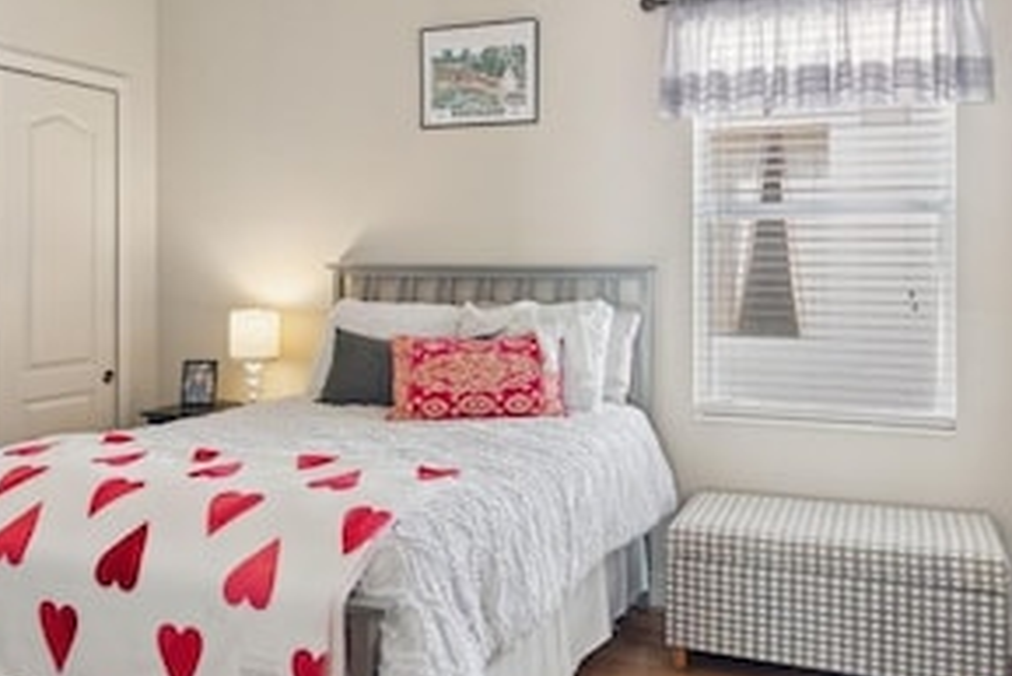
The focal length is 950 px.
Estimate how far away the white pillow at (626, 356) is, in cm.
355.6
